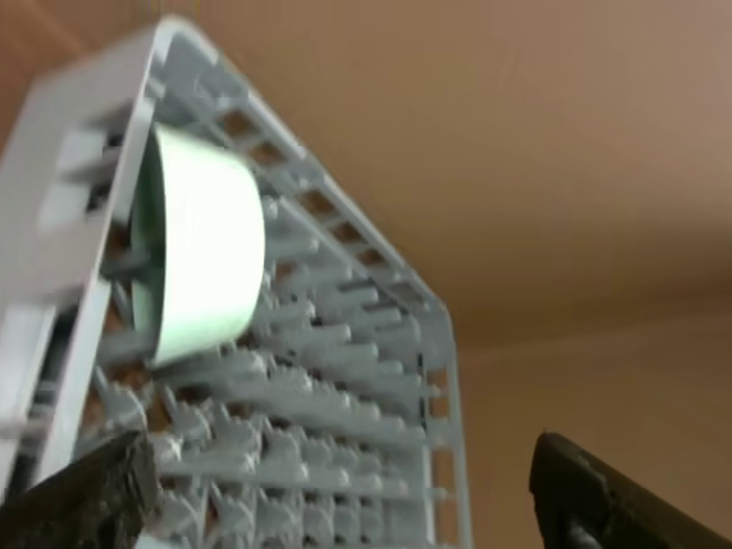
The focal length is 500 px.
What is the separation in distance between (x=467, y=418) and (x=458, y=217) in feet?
1.332

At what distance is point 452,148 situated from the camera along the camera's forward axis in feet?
1.354

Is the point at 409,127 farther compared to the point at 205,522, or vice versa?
the point at 409,127

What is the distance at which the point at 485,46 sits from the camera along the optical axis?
328mm

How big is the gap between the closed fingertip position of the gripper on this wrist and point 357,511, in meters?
0.431

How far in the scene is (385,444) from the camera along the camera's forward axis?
56.3 cm

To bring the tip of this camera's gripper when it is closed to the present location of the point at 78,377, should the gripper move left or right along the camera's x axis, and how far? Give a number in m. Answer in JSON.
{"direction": "left", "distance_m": 0.096}

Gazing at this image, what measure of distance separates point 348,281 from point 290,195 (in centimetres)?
13.8

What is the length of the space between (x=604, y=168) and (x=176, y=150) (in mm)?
367

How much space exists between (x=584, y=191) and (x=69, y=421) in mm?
445

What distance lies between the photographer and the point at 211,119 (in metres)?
0.320

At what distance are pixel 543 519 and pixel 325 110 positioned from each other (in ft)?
1.103

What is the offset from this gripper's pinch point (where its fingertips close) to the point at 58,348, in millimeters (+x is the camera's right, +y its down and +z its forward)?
(-119, -5, 98)

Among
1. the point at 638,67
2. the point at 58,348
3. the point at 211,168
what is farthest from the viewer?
the point at 638,67

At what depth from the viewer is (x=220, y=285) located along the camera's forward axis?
8.20 inches

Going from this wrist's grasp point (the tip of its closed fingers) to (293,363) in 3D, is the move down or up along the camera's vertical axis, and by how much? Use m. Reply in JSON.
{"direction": "down", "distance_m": 0.046}

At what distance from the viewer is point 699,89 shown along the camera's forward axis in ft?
1.184

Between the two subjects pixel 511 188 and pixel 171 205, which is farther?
pixel 511 188

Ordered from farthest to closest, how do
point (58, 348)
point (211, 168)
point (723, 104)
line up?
point (723, 104) → point (211, 168) → point (58, 348)

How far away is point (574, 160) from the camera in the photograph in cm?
42.8

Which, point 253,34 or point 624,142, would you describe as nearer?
point 253,34

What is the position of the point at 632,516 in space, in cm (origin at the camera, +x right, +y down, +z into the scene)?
(3.4, 3.1, 6.5)

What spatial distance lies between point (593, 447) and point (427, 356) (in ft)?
0.925

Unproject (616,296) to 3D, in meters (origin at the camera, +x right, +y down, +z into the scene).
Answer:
(0.326, 0.029, 0.659)

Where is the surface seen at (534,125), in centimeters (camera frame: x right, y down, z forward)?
(13.1, -11.6, 39.1)

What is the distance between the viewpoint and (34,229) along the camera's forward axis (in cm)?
21.1

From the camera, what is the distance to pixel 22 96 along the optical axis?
27.3cm
